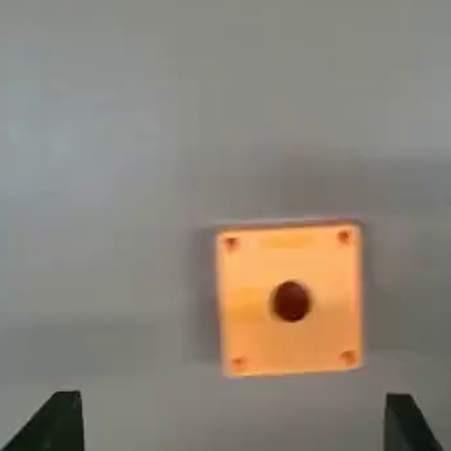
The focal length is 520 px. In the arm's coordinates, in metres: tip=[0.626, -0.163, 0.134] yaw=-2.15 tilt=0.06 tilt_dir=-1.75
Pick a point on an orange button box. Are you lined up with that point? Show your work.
Orange button box: pixel (288, 300)
Where the gripper would land: (240, 312)
Offset right in the image ≈ 0.025 m
Offset up in the image ≈ 0.006 m
Image right, in the arm's axes = (cos(yaw), sin(yaw)) = (cos(-2.15), sin(-2.15)) = (-0.547, -0.837)
Image up, in the arm's axes = (-sin(yaw), cos(yaw)) = (0.837, -0.547)
Move = offset right * image right + offset up * image up = 0.025 * (-0.547, -0.837) + 0.006 * (0.837, -0.547) = (-0.009, -0.024) m
Goal = tip + move = (0.626, -0.163) + (-0.009, -0.024) = (0.617, -0.187) m
Distance to move = sqrt((-0.009)^2 + (-0.024)^2) = 0.026 m
Lined up (within 0.02 m)? 0.026 >= 0.02, so no
